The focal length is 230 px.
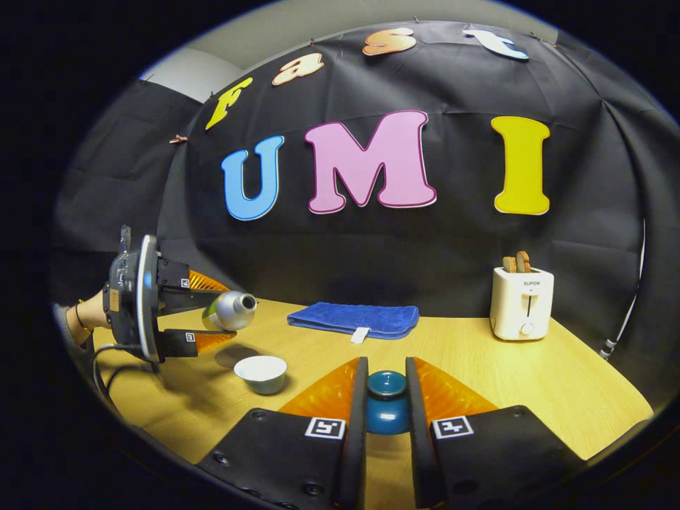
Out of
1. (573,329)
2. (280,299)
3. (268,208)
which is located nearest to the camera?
(573,329)

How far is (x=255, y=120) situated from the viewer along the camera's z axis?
77.0cm

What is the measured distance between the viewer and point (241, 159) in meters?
0.817

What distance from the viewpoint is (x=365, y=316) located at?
0.637 m

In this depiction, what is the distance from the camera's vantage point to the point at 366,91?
0.543 meters

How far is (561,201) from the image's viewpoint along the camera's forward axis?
13.43 inches

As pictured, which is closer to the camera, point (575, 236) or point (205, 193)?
point (575, 236)

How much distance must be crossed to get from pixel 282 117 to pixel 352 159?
1.298 ft

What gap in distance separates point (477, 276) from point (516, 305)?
214mm

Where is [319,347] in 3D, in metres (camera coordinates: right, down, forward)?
(-0.055, 0.241, 0.490)

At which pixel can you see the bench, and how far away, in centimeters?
[533, 375], 20.8 centimeters

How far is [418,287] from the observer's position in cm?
62.3

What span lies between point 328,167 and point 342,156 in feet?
0.196

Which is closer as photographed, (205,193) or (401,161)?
(401,161)

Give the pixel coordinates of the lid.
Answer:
(386, 392)

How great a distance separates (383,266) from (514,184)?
1.468 ft

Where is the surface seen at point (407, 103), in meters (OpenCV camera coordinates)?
(0.163, -0.497, 0.496)

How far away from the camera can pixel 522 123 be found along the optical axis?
0.332 metres

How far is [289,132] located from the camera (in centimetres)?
70.0
